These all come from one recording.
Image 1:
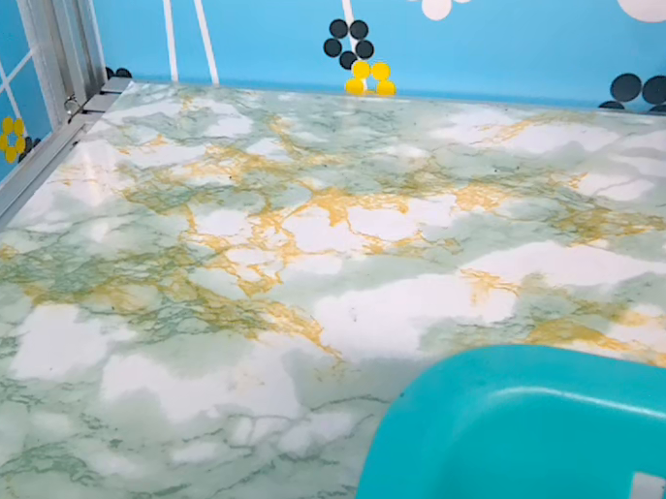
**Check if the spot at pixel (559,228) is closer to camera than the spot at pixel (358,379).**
no

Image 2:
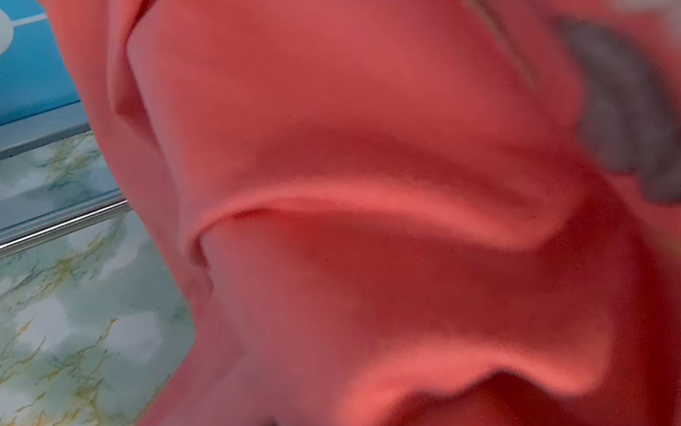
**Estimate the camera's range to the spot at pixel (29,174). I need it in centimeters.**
35.1

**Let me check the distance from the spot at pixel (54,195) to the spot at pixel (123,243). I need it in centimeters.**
5.7

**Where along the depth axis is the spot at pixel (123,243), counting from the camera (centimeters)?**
34.9

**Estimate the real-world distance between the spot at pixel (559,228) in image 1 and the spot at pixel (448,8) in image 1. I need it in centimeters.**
19.0

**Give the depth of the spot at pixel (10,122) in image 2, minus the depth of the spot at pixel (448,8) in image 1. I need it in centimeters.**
-8.1

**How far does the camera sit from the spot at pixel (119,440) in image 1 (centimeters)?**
25.4

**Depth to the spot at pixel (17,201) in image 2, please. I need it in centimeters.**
34.2

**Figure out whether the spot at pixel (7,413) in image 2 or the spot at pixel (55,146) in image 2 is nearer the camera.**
spot at pixel (7,413) in image 2

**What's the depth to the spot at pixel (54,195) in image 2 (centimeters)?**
34.5

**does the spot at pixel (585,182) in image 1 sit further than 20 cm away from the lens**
yes

